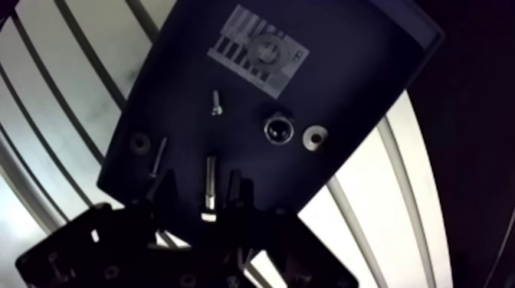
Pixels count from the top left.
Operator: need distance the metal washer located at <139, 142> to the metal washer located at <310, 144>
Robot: 11.8 cm
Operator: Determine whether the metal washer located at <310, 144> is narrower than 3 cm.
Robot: yes
